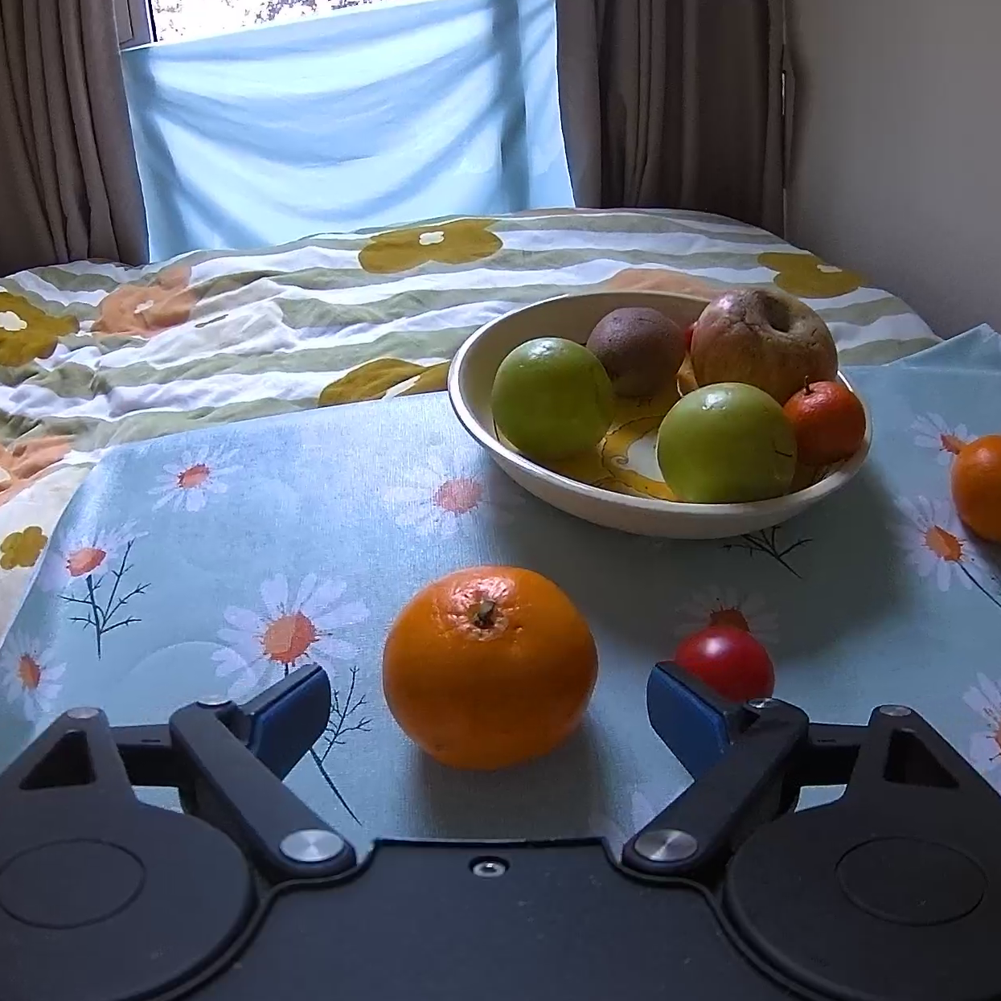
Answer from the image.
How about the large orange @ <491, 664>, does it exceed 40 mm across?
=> yes
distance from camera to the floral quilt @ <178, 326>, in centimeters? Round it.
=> 94
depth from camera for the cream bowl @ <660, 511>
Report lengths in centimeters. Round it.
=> 20
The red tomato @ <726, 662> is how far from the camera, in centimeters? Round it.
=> 17
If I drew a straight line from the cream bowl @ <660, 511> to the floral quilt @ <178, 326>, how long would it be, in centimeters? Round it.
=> 104
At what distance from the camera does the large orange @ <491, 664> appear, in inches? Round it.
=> 6
